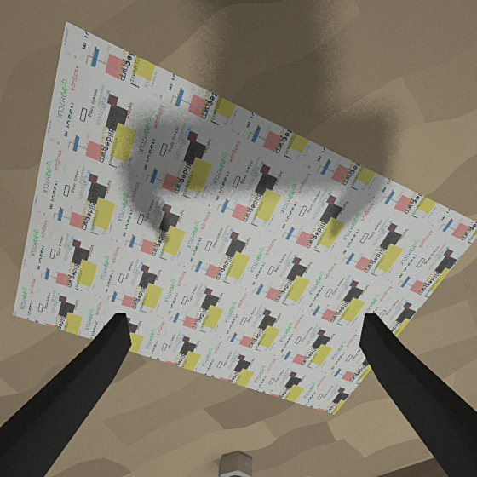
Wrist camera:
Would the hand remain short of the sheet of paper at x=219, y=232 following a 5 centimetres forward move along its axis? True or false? true
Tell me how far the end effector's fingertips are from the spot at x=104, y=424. 23.6 centimetres
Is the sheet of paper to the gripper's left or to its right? left
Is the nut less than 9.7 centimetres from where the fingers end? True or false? false
